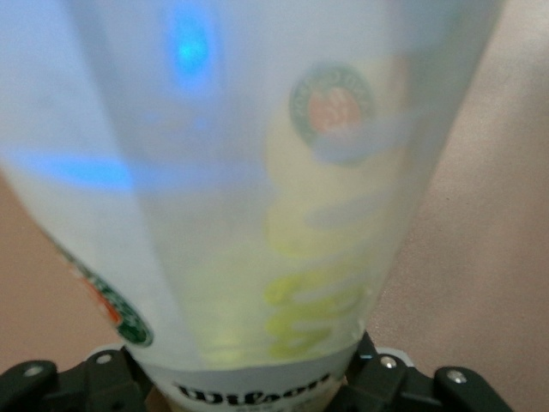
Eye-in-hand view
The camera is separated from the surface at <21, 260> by 20.0 centimeters.
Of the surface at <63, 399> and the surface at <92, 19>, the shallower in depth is the surface at <92, 19>.
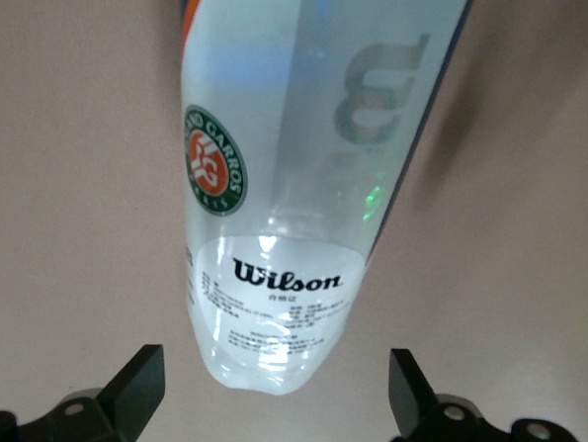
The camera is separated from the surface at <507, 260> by 20.3 centimeters.
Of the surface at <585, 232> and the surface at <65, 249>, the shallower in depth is the surface at <585, 232>.
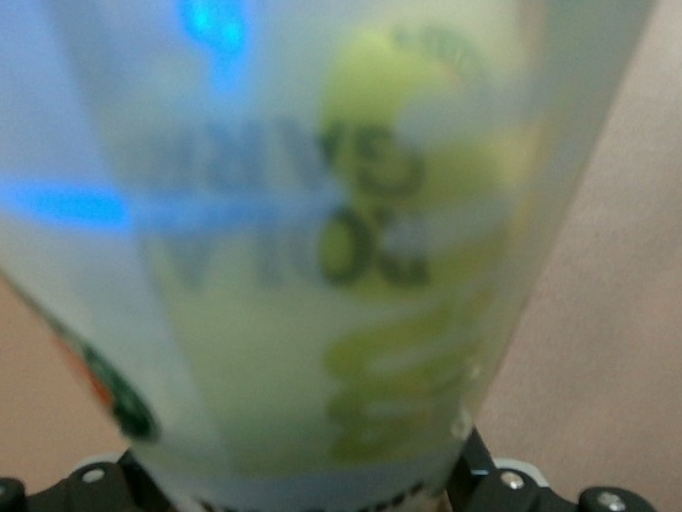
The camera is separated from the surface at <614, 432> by 16.7 centimeters.
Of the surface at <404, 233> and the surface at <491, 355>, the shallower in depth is the surface at <404, 233>.
